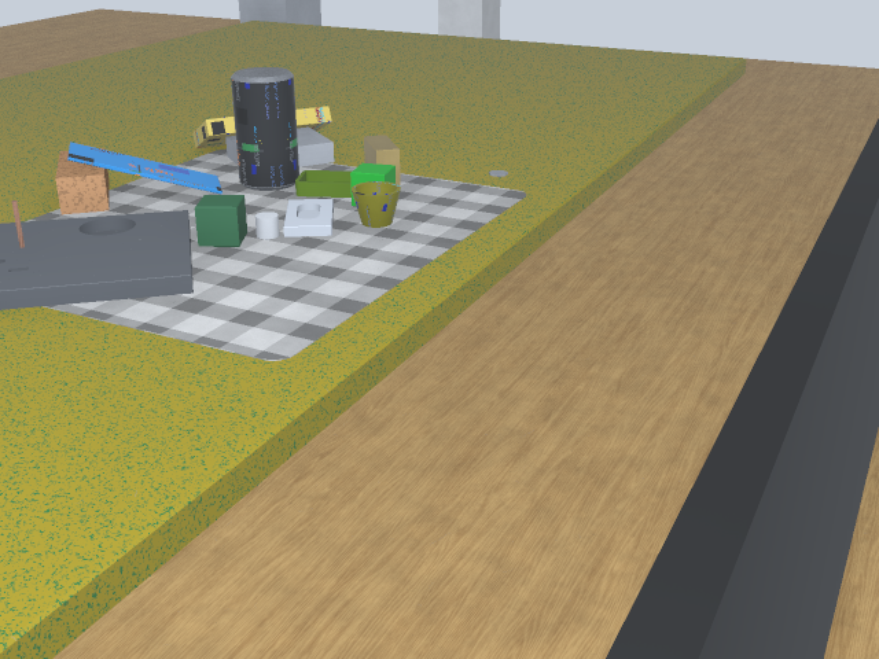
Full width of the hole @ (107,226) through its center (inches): 2.0 inches
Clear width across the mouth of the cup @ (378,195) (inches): 1.6 inches
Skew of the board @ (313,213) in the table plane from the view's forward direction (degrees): 4°
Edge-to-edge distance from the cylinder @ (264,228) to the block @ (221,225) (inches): 0.4 inches
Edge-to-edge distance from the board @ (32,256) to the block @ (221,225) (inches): 0.3 inches
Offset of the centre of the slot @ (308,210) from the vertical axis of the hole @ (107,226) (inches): 7.6 inches
